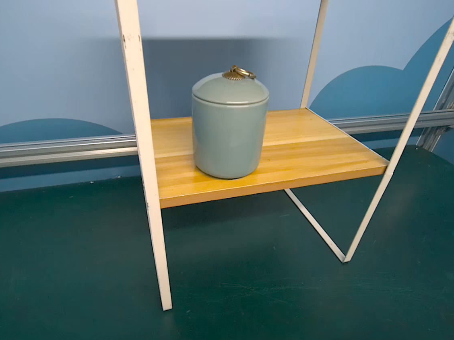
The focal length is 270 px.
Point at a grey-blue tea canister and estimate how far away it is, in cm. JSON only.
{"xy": [230, 99], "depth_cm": 23.0}
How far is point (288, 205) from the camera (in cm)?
49.1
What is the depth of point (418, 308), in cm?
35.1
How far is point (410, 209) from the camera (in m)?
0.495
